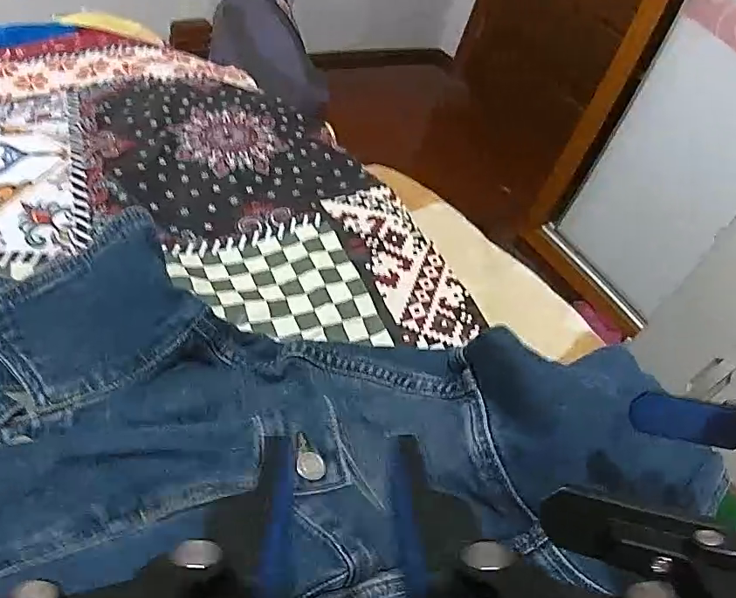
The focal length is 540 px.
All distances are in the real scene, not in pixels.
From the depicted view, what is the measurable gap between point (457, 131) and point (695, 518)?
1872 mm

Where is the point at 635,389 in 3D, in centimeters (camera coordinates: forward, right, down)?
(35.3, 19.5, 6.4)

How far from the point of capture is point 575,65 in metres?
1.699

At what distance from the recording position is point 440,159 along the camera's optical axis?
1.672 metres

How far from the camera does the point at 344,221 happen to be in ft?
1.377

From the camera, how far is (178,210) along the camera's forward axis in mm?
395

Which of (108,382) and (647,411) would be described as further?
(108,382)

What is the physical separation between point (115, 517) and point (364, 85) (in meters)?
1.879

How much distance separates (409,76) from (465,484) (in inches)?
80.65

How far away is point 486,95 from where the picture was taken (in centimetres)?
207.5

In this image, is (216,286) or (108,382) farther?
(216,286)

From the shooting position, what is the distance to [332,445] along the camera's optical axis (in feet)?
0.971

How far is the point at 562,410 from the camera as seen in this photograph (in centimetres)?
27.6

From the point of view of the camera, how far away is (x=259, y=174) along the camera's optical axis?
0.447 meters

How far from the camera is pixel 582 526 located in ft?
0.417

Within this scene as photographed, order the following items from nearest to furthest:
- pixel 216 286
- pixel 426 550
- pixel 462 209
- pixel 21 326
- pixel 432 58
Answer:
pixel 426 550 → pixel 21 326 → pixel 216 286 → pixel 462 209 → pixel 432 58

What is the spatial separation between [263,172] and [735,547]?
0.431m

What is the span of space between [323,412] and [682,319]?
2.649ft

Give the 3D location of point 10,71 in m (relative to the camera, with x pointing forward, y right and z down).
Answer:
(0.473, -0.404, -0.266)

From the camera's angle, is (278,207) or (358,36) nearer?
(278,207)

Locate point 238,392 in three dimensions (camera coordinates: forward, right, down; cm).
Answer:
(29.7, -7.3, 5.3)

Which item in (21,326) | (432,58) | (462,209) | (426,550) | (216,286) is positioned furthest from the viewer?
(432,58)

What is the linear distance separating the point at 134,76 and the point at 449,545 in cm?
56.6
